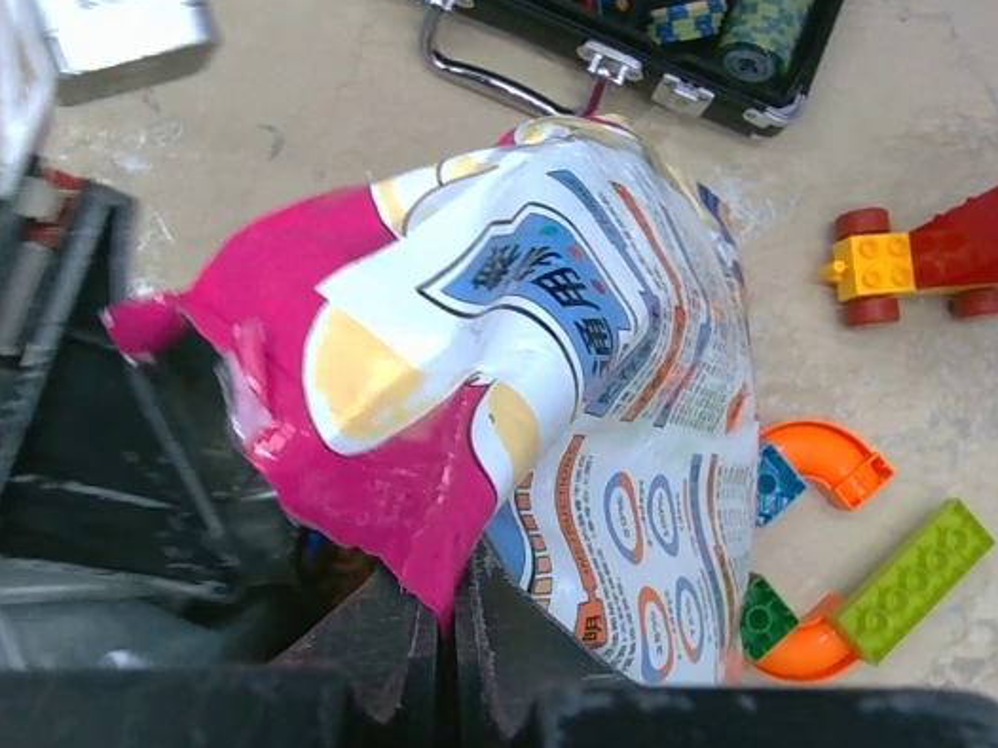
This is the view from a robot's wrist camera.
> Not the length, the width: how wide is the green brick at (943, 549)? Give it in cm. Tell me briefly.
My estimate is 3.6 cm.
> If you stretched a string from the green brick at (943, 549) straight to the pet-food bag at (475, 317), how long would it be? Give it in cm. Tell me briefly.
It comes to 40.7 cm.
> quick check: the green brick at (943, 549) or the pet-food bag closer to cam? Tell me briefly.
Looks like the pet-food bag.
